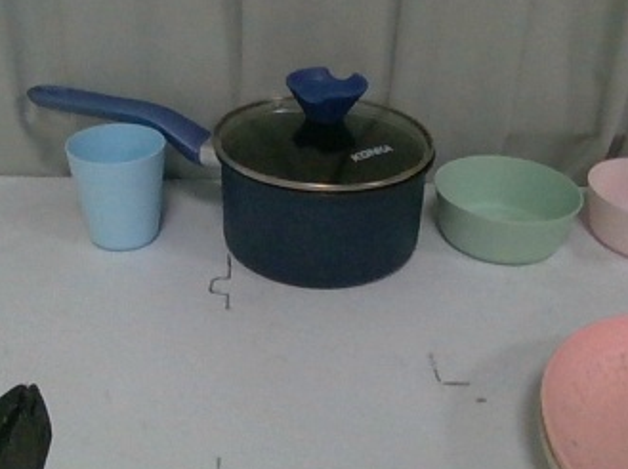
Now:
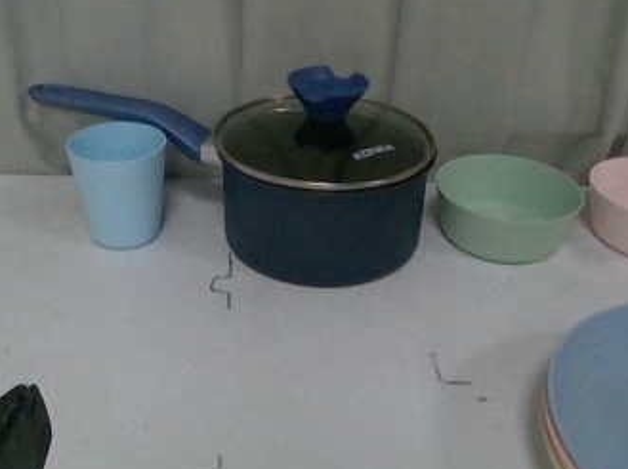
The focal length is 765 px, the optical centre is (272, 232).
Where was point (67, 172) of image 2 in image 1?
[66, 174]
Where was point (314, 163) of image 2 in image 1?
[312, 164]
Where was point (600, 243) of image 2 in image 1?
[598, 243]
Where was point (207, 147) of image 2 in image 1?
[205, 149]
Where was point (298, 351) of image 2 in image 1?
[297, 353]
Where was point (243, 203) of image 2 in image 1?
[242, 204]
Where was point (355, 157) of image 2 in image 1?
[354, 158]
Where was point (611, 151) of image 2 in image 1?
[610, 152]
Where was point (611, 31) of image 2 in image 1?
[610, 32]
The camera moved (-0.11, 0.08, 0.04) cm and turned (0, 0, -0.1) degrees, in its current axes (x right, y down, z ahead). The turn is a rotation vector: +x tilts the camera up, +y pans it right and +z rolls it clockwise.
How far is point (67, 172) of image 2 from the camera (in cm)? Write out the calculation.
Same point in image 1: (66, 174)
Lens distortion: small
Without the rotation = (66, 174) rotated by (0, 0, 0.1) degrees = (66, 174)
Shift in y = 174 - 172 = 2 px, too small to triangulate
Depth ≈ 73.0 cm
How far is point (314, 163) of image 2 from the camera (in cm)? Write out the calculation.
Same point in image 1: (312, 164)
Lens distortion: small
Without the rotation = (312, 164) rotated by (0, 0, 0.1) degrees = (312, 164)
Shift in x = 312 - 314 = -2 px, too small to triangulate
Depth ≈ 54.5 cm
